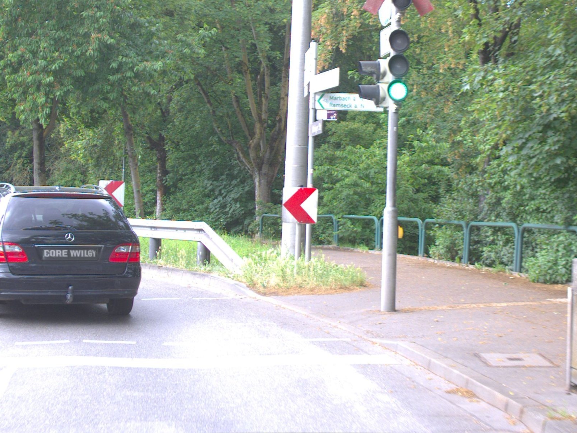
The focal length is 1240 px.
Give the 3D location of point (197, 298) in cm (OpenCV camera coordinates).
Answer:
(-118, 106, 1603)

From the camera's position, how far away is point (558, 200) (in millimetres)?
20157

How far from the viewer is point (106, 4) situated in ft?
90.1

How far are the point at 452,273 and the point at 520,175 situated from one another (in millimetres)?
2412

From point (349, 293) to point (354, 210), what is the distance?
16.3 meters

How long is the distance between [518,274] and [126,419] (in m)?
13.5

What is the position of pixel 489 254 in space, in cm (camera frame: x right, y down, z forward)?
(401, 76, 2463)

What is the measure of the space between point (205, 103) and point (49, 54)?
54.4ft

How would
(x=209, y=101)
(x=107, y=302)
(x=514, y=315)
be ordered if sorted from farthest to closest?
(x=209, y=101), (x=514, y=315), (x=107, y=302)

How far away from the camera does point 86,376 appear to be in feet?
32.3

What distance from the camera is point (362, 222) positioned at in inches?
1265

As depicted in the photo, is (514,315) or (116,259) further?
(514,315)

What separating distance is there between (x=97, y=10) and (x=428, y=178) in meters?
11.5

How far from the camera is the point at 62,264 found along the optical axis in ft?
41.3

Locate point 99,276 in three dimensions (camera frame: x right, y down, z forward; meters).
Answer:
(-1.95, 0.61, 12.71)

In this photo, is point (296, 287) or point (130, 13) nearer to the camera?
point (296, 287)

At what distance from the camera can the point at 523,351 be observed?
10.8 metres

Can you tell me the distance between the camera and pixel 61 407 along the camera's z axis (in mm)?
8596

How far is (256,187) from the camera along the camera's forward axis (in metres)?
42.5

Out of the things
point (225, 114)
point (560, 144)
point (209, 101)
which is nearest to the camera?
point (560, 144)

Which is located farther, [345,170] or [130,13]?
[345,170]

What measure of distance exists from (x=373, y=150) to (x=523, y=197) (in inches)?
445

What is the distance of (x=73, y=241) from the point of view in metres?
12.6
